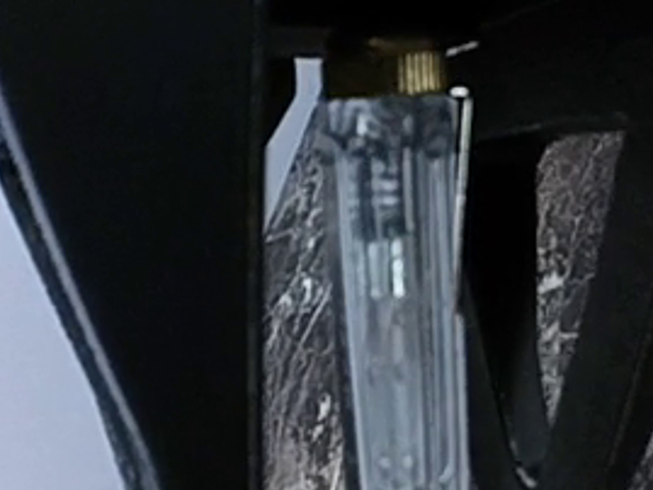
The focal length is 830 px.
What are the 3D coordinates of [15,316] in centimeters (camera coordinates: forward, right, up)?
(58.1, -22.7, -5.4)

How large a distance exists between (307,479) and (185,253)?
407 millimetres

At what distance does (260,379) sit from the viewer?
0.064 meters

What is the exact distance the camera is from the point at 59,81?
51mm

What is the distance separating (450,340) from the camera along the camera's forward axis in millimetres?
85

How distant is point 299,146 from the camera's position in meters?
0.670

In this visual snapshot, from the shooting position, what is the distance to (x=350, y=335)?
8.5 centimetres

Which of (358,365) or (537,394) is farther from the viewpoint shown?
(537,394)

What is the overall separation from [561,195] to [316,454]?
0.194 meters

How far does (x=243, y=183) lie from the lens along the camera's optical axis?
5.7cm

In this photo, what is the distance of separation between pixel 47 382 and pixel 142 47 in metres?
0.580

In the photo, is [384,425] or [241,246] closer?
[241,246]

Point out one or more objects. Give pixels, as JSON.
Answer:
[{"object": "clear-handled screwdriver", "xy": [392, 335]}]

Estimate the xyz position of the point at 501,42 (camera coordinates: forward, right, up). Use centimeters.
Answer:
(10.7, 2.3, 2.7)

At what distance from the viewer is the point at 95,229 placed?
0.055m

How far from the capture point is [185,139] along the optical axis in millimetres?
55

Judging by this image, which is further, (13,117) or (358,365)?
(358,365)
